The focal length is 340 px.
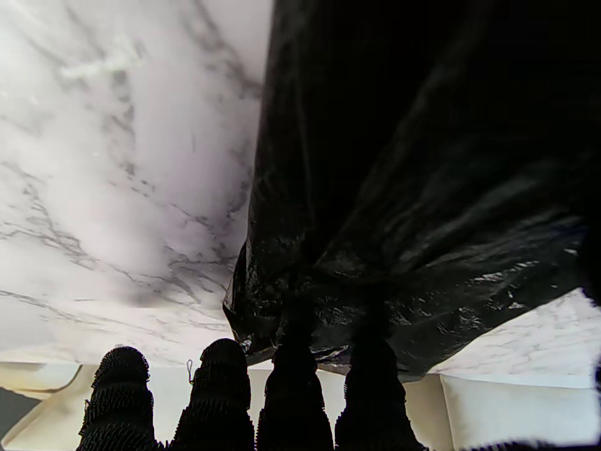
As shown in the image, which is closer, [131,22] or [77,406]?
[131,22]

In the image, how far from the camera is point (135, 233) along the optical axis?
0.332 ft

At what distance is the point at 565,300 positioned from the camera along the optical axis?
166 millimetres

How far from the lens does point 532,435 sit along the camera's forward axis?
523 millimetres

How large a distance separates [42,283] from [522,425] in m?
0.653

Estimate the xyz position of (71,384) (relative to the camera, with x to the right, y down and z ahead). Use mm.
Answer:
(-278, 193, 395)

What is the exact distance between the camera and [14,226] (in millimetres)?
96

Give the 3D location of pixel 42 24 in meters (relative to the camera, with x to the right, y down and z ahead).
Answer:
(-0.036, -0.028, 0.046)

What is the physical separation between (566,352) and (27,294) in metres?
0.384

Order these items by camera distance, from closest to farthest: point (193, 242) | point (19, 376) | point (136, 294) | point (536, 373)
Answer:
point (193, 242) → point (136, 294) → point (19, 376) → point (536, 373)

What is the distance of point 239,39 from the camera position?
50 mm

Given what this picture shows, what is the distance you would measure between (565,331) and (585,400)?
515mm

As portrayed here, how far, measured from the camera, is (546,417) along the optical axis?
21.42 inches

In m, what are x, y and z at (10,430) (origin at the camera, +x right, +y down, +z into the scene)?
(-0.322, 0.228, 0.353)

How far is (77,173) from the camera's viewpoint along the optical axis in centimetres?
7.5

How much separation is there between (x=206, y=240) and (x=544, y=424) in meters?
0.662

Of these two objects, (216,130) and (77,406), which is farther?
(77,406)

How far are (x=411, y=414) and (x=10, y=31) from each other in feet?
1.877

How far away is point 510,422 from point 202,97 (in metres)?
0.655

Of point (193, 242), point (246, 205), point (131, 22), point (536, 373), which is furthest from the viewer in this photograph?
point (536, 373)

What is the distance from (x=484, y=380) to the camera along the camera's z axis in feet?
1.798

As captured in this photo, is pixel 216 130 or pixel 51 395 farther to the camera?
pixel 51 395

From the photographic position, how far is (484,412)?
0.522 metres
